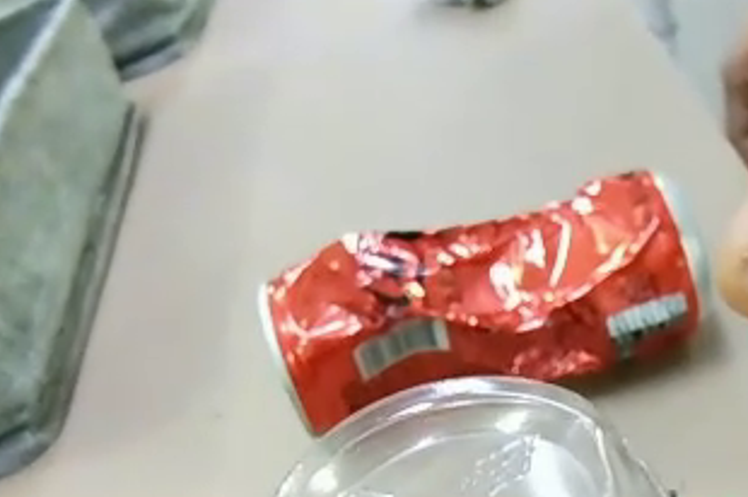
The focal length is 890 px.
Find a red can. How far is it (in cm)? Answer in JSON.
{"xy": [495, 293], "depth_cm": 24.9}
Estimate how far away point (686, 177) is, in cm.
33.0
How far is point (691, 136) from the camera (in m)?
0.35
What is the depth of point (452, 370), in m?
0.25
